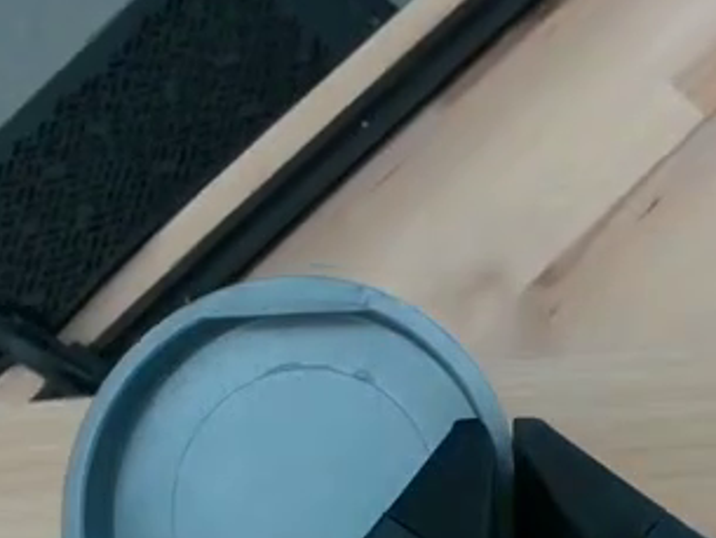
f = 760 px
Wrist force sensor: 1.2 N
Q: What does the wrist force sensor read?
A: The wrist force sensor reads 1.2 N.
Q: What distance is there between the spot at (x=268, y=456) and the spot at (x=637, y=435)? Tell me briefly.
A: It comes to 11.3 cm.
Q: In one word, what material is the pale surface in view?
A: Wood
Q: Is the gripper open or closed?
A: Nearly closed, on the rim
Q: How far apart, point to point, are the spot at (x=529, y=229) and the spot at (x=186, y=501)? Tell me briefly.
A: I get 26.4 cm.
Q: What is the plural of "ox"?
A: Oxen
Q: How far is the spot at (x=423, y=118) from me, looking through this camera? Tell me briefly.
A: 37.1 cm, roughly.
Q: Work out how far the spot at (x=268, y=456) is from the camera's viewpoint. Tell me briefly.
A: It's 11.3 cm away.
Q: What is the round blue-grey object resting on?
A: A light wooden surface
